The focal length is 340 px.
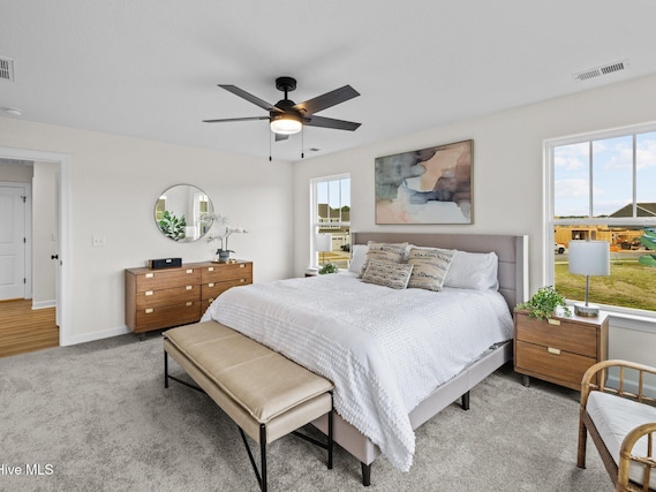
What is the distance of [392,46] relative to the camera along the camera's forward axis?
7.22 feet

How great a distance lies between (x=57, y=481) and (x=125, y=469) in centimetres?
33

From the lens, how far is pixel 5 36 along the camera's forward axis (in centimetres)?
197

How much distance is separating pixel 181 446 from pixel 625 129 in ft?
13.3

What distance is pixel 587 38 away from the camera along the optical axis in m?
2.14

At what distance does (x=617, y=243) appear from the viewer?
3.01 meters

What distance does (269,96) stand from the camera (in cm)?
292

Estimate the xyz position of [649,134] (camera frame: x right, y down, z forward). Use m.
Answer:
(2.57, -0.89, 2.80)

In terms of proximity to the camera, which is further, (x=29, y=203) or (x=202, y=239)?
(x=29, y=203)

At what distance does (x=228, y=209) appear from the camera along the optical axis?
5.16 metres

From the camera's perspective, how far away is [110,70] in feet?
7.95

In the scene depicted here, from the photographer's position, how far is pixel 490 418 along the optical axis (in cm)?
240

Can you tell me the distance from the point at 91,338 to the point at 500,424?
433 centimetres

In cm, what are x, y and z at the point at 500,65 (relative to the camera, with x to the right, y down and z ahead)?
(124, -130, 248)

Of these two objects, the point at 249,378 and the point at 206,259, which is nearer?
the point at 249,378

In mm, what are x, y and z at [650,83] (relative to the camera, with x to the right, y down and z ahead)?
(2487, -1254, 2704)

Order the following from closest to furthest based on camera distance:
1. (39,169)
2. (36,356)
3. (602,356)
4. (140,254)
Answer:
(602,356)
(36,356)
(140,254)
(39,169)

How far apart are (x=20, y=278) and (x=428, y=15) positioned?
7.42 meters

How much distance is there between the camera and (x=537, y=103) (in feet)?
10.6

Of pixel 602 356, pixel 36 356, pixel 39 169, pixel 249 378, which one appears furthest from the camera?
pixel 39 169

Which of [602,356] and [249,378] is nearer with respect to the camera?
[249,378]

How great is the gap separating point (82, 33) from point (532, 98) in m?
3.48

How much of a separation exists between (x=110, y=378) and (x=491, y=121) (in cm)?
443
